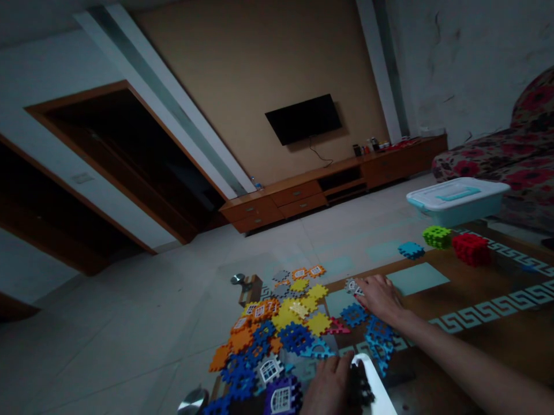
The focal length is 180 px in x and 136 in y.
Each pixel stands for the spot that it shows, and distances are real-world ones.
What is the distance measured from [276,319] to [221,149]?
77.73 inches

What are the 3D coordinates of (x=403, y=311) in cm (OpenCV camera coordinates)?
(23.9, 26.3, 31.1)

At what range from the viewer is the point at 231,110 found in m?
1.91

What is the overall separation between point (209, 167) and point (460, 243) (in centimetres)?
217.5

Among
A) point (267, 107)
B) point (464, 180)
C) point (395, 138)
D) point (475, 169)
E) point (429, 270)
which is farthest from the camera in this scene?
point (395, 138)

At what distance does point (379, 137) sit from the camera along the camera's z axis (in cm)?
207.8

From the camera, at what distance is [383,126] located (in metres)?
1.99

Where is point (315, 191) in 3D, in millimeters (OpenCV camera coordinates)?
(419, -226, 1918)

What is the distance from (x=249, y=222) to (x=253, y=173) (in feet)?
2.52

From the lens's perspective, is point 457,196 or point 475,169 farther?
point 475,169

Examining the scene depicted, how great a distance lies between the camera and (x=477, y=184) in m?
0.49

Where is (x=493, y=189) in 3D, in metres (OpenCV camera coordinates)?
(0.668, -0.074, 0.441)

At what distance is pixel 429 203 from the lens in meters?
0.50

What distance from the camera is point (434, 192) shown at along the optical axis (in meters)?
0.55

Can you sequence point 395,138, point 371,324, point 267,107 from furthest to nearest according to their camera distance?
point 395,138, point 267,107, point 371,324

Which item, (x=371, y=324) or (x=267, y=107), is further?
(x=267, y=107)

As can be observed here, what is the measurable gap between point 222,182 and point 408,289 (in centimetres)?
213.8

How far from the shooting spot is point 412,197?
0.57 metres

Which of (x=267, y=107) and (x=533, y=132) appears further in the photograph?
(x=267, y=107)

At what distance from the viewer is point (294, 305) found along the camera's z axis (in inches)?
19.29

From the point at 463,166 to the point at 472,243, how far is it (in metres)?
0.85

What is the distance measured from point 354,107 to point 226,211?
200.8cm

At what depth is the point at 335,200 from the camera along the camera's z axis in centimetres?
208.6
